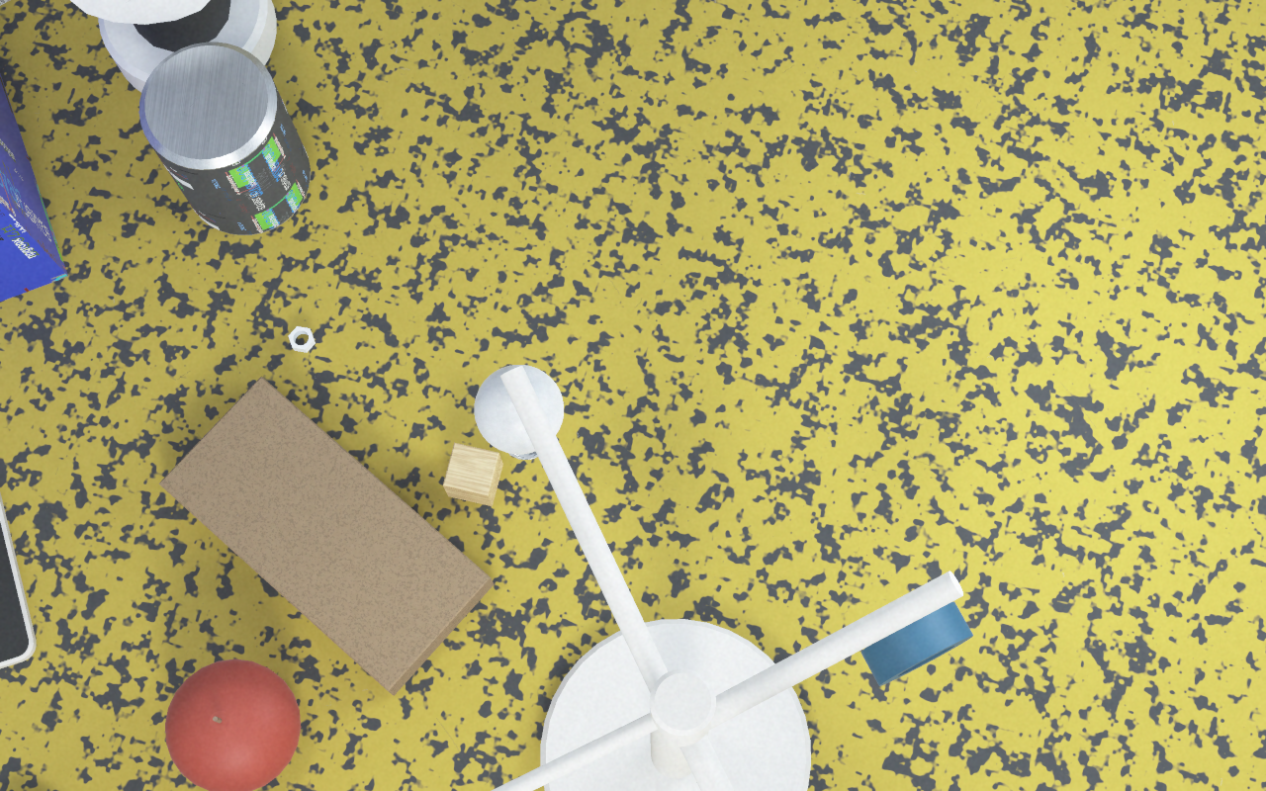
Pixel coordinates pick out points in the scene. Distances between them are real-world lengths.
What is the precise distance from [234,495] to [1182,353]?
0.541 metres

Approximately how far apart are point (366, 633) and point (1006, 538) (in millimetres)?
357

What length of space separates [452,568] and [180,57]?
0.311 metres

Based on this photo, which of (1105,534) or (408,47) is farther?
(408,47)

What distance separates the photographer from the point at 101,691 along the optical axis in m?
1.032

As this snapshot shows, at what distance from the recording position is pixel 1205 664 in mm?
1029

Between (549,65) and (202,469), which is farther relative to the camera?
(549,65)

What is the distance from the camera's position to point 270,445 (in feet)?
3.418

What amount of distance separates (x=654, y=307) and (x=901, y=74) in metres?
0.207

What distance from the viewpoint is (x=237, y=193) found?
3.394ft

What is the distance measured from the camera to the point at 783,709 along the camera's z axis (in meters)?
1.011

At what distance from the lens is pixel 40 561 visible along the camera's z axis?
1.051 metres

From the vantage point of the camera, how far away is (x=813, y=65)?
1.125 meters

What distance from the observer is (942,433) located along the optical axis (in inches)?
41.91

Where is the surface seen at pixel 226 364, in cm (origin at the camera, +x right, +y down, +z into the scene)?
(-23.3, -1.8, 108.0)

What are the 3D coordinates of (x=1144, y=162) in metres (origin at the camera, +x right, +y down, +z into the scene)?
(0.301, -0.137, 1.106)
